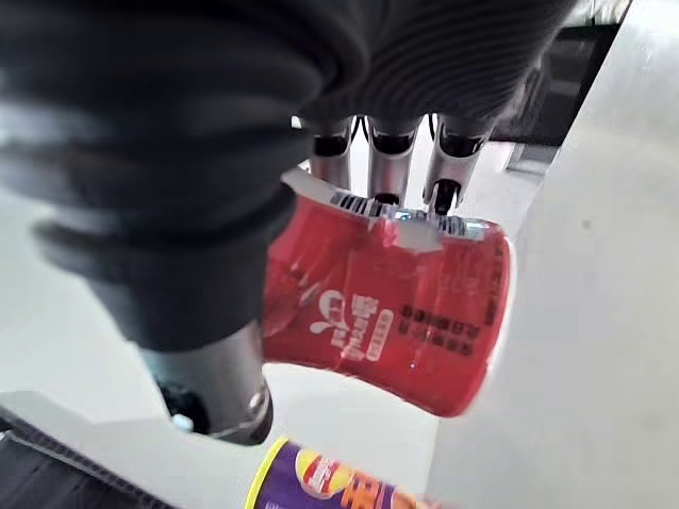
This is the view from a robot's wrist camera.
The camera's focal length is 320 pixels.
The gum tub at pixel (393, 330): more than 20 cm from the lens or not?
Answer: no
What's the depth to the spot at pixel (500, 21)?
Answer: around 6.4 cm
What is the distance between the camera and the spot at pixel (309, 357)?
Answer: around 9.7 cm
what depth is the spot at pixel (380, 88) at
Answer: around 8.1 cm
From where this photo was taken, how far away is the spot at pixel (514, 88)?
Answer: around 8.6 cm
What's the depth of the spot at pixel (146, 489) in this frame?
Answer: around 55.9 cm
